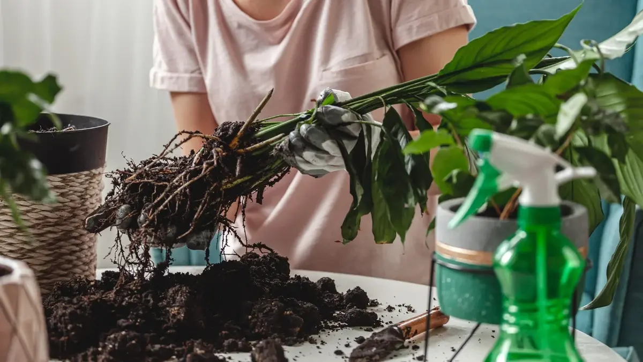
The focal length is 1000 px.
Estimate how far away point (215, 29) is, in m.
1.859
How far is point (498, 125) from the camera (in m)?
0.978
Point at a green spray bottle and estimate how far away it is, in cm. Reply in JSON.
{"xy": [530, 249], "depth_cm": 91.5}
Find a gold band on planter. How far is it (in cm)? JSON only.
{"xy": [475, 255], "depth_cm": 101.9}
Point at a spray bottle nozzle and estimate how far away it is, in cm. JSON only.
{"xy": [515, 172], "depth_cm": 88.2}
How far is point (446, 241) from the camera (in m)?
1.043
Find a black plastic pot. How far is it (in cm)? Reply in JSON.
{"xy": [68, 143], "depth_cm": 138.9}
